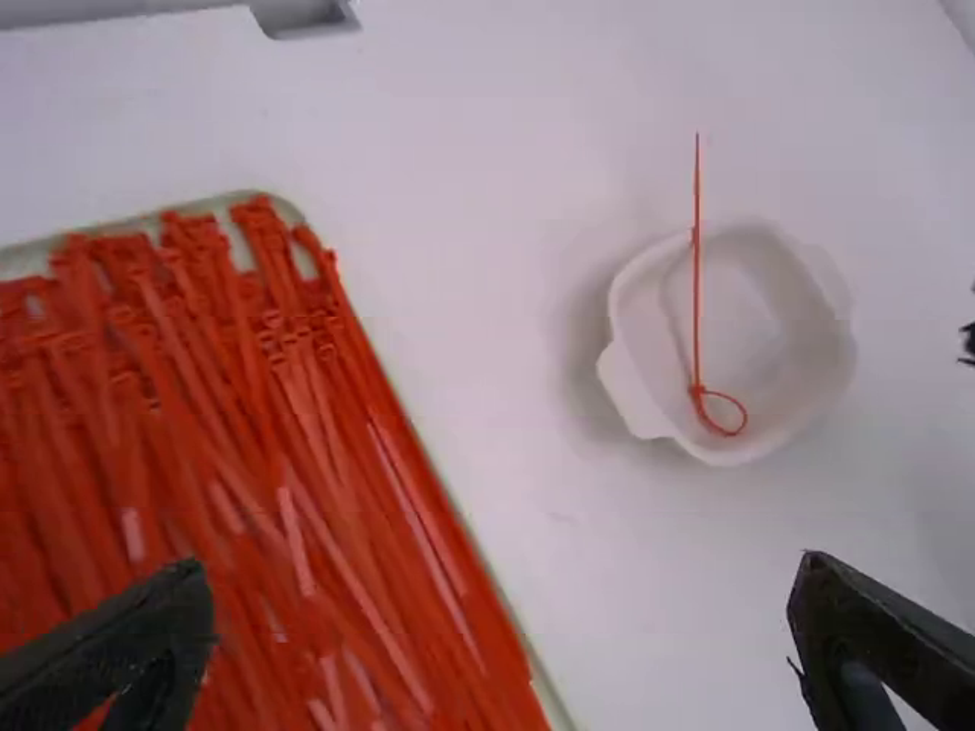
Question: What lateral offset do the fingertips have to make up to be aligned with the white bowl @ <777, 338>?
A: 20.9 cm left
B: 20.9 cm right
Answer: B

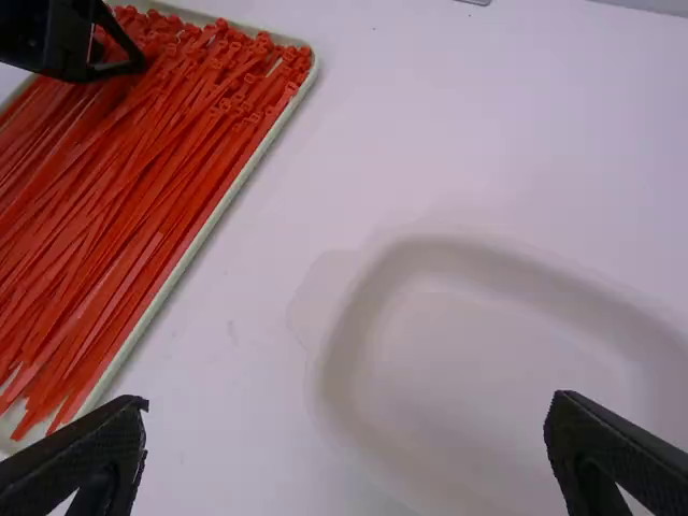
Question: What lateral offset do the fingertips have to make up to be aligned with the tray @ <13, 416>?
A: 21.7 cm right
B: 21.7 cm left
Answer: B

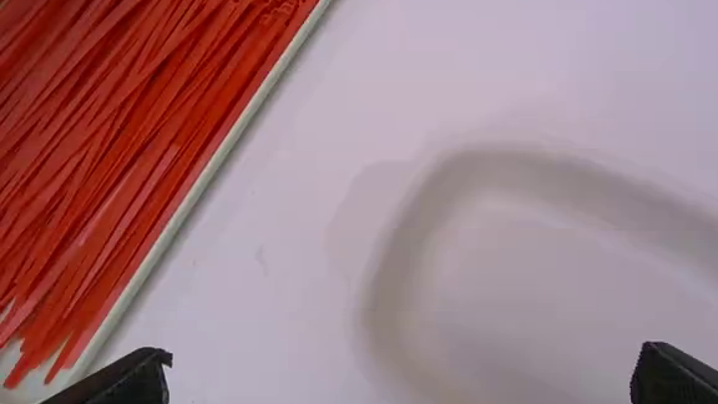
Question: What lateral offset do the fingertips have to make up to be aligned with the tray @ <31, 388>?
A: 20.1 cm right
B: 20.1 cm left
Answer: B

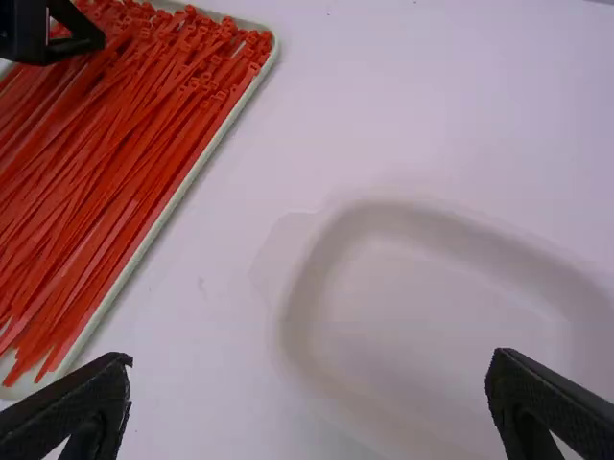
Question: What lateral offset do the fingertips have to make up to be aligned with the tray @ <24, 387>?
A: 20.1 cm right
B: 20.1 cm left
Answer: B

